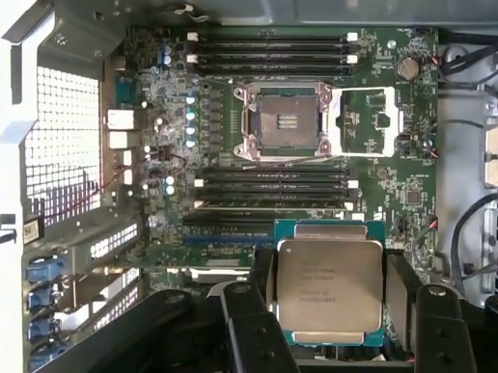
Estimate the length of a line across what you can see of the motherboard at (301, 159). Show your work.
Real size ≈ 28.9 cm
Endpoints: (135, 159), (436, 159)
Size in pixels = 436 - 135 = 301 px
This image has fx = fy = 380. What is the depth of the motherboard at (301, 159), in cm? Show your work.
Distance from the camera = focal length · real size / size in pixels = 380 · 28.9 / 301 = 36.5 cm
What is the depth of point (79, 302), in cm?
27.1
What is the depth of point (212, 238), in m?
0.367
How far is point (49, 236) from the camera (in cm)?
26.3
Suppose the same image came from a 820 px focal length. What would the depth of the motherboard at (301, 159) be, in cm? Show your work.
Distance from the camera = focal length · real size / size in pixels = 820 · 28.9 / 301 = 78.7 cm
